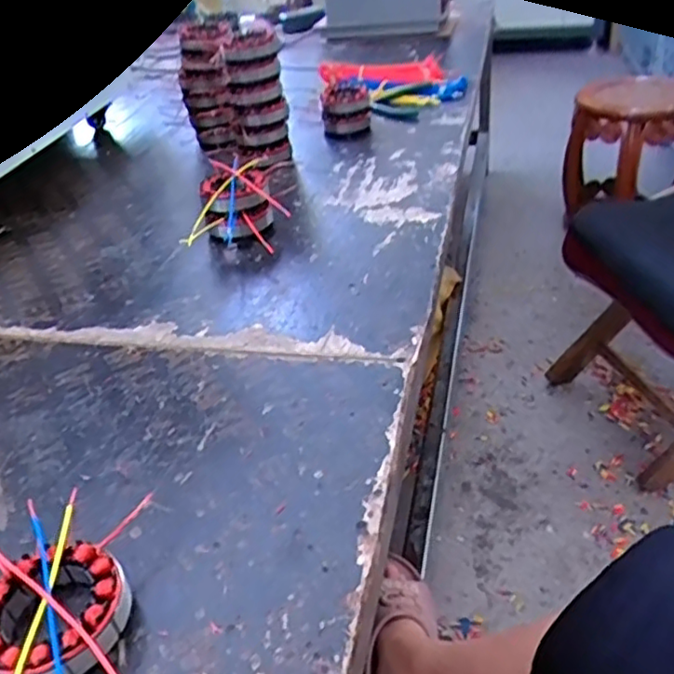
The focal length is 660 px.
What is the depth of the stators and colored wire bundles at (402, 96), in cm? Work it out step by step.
Opposite edges: (321, 96), (467, 80)
Real size ~ 28.7 cm
Size in the image = sqrt((467 - 321)**2 + (96 - 80)**2) = 147 px
Distance = focal length * real size / size in the image = 660 * 28.7 / 147 = 128.9 cm
